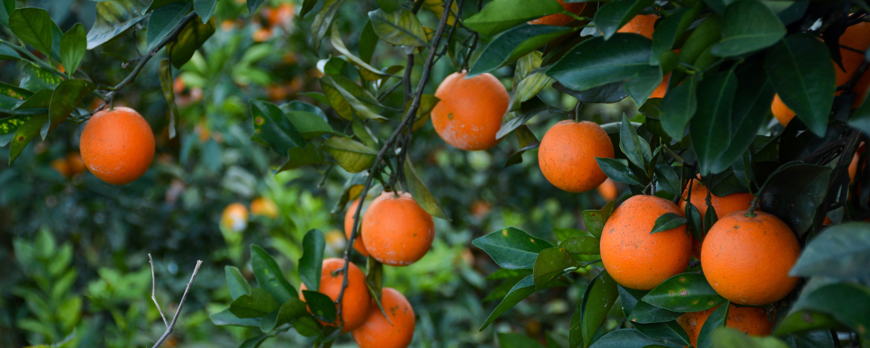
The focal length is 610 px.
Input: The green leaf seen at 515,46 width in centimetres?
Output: approx. 3.5 centimetres
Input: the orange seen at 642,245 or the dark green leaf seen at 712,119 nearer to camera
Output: the dark green leaf
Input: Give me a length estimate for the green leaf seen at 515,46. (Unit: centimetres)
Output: approx. 8.7 centimetres
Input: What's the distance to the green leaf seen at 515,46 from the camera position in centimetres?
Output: approx. 46.0 centimetres
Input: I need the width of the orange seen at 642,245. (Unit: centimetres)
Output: approx. 7.4 centimetres
